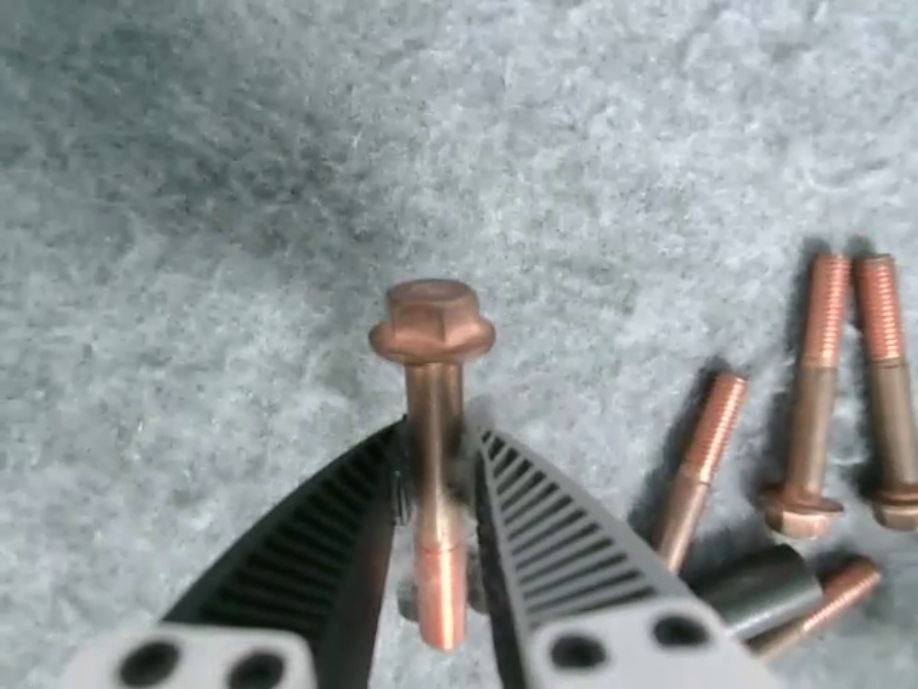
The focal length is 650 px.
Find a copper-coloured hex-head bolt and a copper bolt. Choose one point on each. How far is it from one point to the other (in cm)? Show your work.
Copper-coloured hex-head bolt: pixel (798, 513), depth: about 16.2 cm
Copper bolt: pixel (727, 391), depth: about 16.2 cm
Difference across the image: about 3.5 cm
Depth difference = 16.2 - 16.2 = 0.0 cm
Distance = sqrt(difference across the image^2 + depth difference^2) = sqrt(3.5^2 + 0.0^2) = 3.5 cm
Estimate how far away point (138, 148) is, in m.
0.15
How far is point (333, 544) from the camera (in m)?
0.10
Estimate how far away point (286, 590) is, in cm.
8.7
